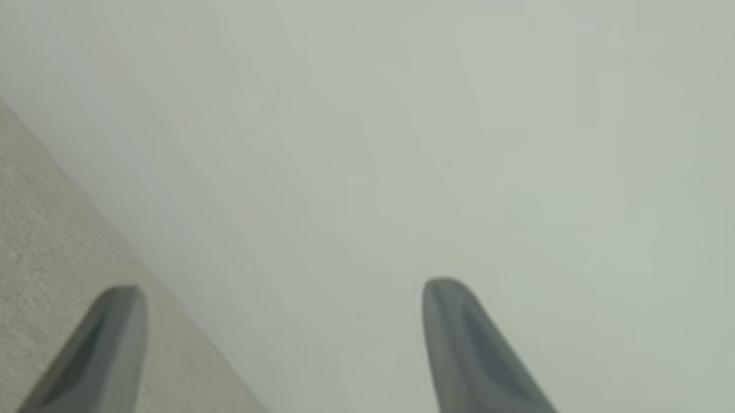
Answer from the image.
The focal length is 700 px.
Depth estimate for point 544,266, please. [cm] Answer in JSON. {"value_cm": 74.2}
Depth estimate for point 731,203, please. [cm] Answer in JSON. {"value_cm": 74.1}
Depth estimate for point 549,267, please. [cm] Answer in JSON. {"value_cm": 74.5}
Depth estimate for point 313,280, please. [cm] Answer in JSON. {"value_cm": 70.0}
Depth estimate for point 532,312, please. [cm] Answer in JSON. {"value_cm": 76.9}
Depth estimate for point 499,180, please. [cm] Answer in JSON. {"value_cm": 68.1}
